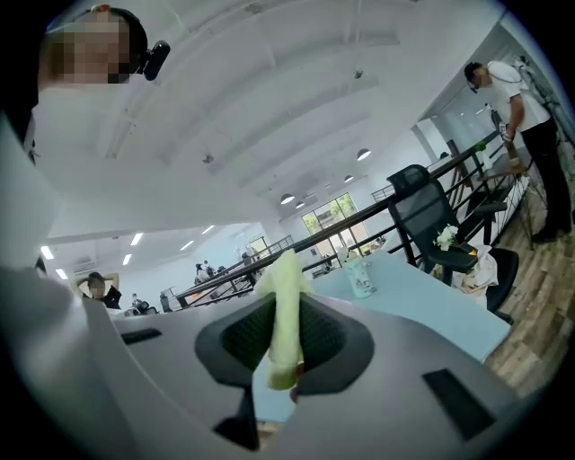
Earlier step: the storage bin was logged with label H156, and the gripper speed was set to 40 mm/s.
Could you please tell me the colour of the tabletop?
Light blue
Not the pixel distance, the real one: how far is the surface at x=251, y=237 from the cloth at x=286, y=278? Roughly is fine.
Straight line: 6.0 m.
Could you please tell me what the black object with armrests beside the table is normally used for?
It is normally used for sitting on, such as at a desk.
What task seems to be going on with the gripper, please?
Picking up a pale, soft-looking item
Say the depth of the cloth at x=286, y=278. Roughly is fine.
Close to 0.1 m.
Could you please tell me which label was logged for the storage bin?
The storage bin was logged with label H156.
